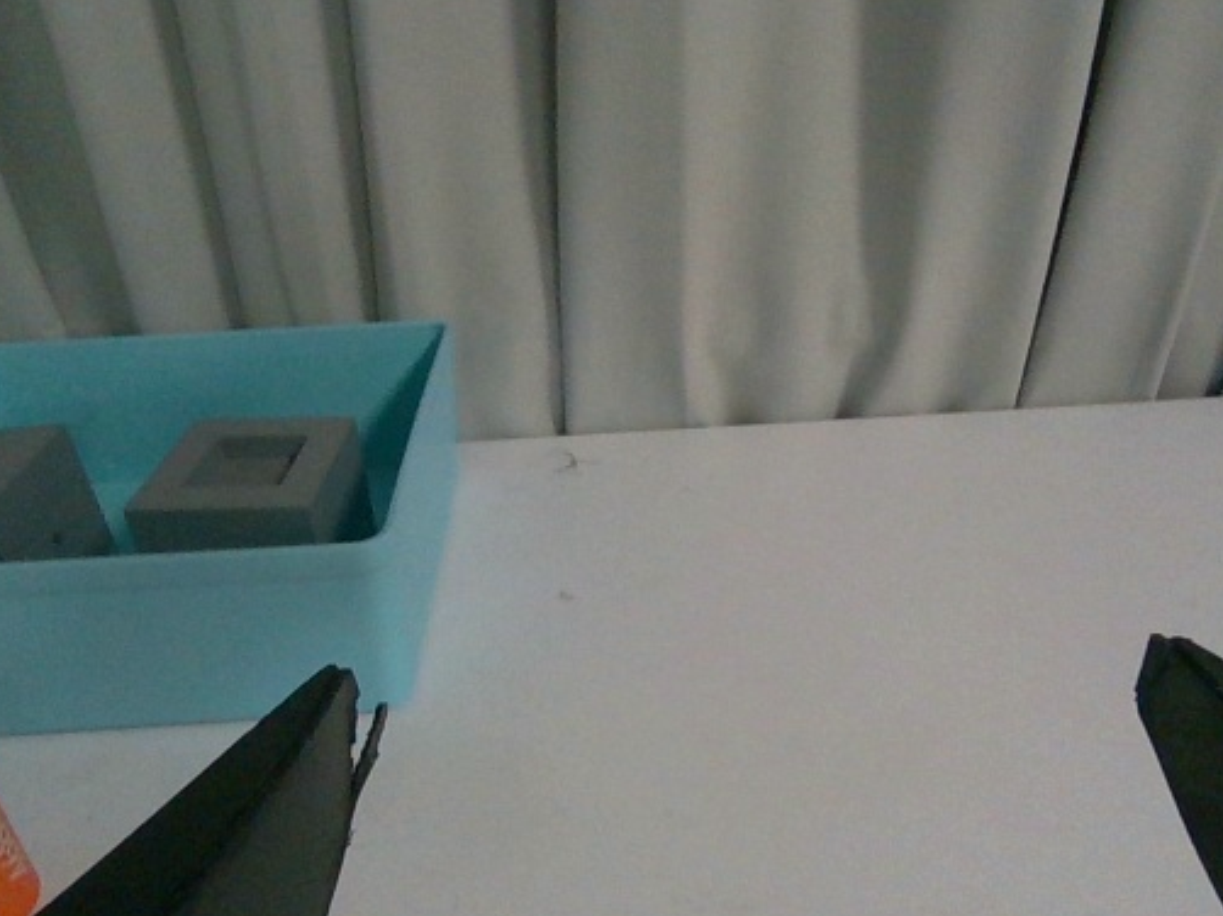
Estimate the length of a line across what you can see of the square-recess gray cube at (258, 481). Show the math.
Actual size ≈ 11.2 cm
Opposite edges: (142, 488), (364, 475)
Size in pixels = √((364 − 142)² + (488 − 475)²) = 222 px
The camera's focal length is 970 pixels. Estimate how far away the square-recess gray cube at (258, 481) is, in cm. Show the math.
Distance from the camera = focal length × actual size / size in pixels = 970 × 11.2 / 222 = 48.9 cm
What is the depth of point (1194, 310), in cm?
66.9
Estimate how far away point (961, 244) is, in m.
0.620
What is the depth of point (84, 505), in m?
0.550
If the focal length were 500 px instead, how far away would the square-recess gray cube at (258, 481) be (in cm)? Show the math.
Distance from the camera = focal length × actual size / size in pixels = 500 × 11.2 / 222 = 25.2 cm
